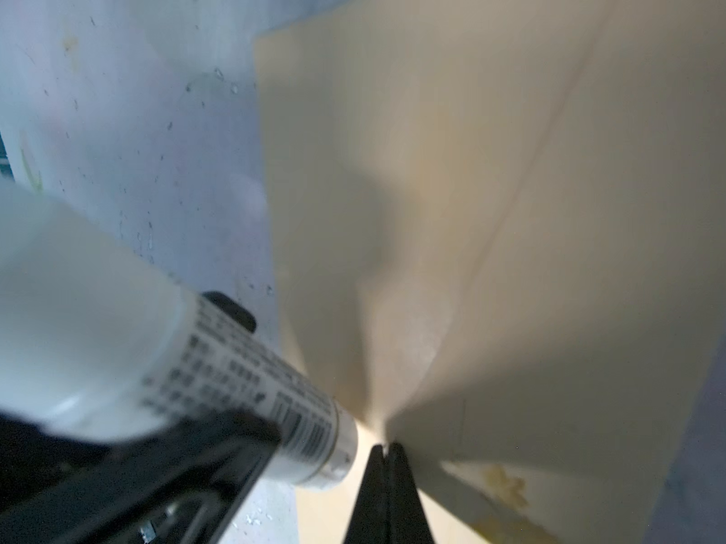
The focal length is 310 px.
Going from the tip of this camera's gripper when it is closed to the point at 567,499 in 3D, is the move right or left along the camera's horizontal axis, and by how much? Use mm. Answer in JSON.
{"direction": "right", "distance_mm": 40}

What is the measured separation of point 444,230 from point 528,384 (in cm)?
3.6

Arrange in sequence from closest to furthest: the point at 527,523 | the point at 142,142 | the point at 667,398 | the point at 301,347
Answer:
1. the point at 667,398
2. the point at 527,523
3. the point at 301,347
4. the point at 142,142

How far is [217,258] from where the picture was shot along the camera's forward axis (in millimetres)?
137

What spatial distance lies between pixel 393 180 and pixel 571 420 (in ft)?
0.205

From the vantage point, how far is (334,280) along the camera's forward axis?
9.5cm

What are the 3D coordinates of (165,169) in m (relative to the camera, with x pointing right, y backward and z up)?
(-0.089, -0.147, 0.043)

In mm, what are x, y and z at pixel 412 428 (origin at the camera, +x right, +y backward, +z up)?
(15, -87, -43)

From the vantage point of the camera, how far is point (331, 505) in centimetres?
12.5

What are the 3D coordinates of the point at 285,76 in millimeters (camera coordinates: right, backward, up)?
(-21, -90, 51)

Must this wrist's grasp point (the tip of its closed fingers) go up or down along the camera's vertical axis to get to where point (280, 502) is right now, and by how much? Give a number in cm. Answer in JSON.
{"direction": "down", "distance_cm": 5.7}

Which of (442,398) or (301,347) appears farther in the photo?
(301,347)

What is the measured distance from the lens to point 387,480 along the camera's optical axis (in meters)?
0.075

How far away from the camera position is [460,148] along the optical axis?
2.48 inches

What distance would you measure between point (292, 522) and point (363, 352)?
0.118m

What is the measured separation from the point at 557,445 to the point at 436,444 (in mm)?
31

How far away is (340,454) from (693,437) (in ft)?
0.254

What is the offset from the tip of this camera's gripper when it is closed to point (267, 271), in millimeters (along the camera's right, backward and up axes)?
(-41, -24, 54)

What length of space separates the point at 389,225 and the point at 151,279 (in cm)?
5.0

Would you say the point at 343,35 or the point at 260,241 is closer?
the point at 343,35

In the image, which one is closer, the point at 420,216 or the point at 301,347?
the point at 420,216

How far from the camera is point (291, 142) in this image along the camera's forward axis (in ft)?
0.307

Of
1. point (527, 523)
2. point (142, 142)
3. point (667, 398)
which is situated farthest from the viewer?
point (142, 142)

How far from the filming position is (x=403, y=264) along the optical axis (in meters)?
0.077

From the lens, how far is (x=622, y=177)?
0.158 feet

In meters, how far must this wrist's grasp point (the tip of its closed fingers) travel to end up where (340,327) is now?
0.040

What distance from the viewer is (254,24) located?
0.093m
